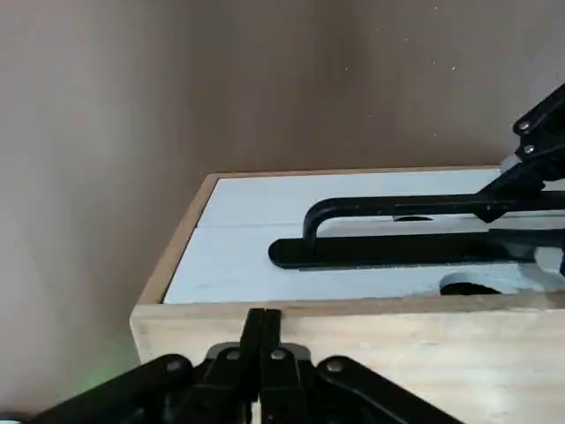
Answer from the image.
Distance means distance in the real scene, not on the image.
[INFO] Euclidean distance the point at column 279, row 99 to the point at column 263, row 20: 2.5 inches
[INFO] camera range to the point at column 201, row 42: 11.5 inches
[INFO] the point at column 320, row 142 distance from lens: 13.0 inches
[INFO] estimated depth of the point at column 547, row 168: 6.6 inches
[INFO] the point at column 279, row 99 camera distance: 12.3 inches
